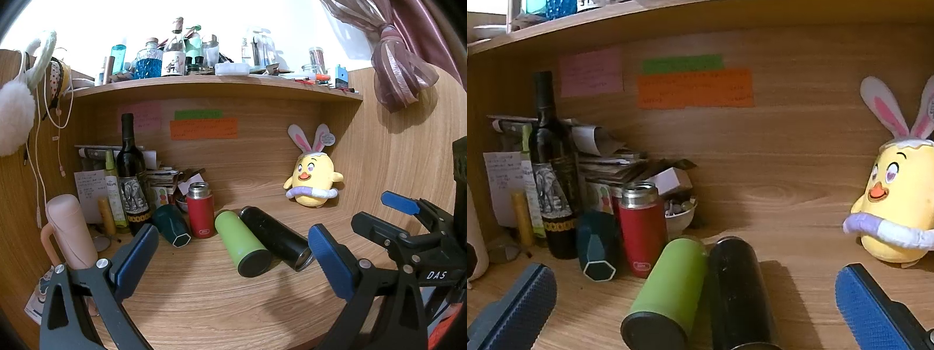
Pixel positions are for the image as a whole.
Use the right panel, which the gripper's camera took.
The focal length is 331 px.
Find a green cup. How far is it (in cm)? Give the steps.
Pixel: (670, 298)
Edge pixels: (640, 289), (697, 308)
Span in pixels = sqrt((697 - 640)^2 + (308 - 289)^2) = 60 px
Actual span: about 6.0 cm
Depth = focal length * actual span / span in pixels = 331 * 6.0 / 60 = 33.1 cm
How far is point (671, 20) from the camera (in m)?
0.39
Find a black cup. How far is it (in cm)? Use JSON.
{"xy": [745, 312], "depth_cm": 27.4}
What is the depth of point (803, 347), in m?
0.29
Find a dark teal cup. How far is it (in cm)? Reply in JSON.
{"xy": [599, 245], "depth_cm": 43.2}
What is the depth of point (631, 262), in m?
0.44
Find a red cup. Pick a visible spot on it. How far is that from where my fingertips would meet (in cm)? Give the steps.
Where the fingertips would meet: pixel (698, 265), depth: about 12.9 cm
Red cup: pixel (641, 229), depth: about 41.7 cm
Forward = object depth - fingertip depth = 41.7 - 12.9 = 28.8 cm
Right of the fingertips: about -7.0 cm
Down from the fingertips: about 3.4 cm
Distance = sqrt(forward^2 + right^2 + down^2) = sqrt(28.8^2 + (-7.0)^2 + 3.4^2) = 29.8 cm
